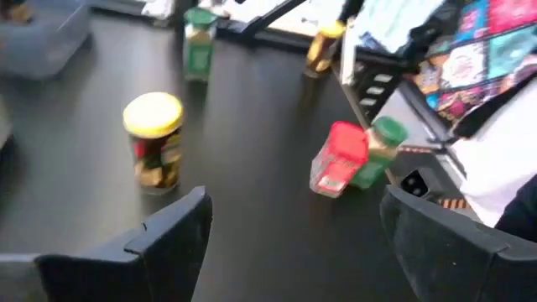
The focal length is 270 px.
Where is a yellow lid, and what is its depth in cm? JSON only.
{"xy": [153, 111], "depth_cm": 24.7}
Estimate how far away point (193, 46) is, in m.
0.435
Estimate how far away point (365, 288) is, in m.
0.305
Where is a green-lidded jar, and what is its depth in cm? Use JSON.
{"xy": [387, 133], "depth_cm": 33.9}
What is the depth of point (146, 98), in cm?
25.5
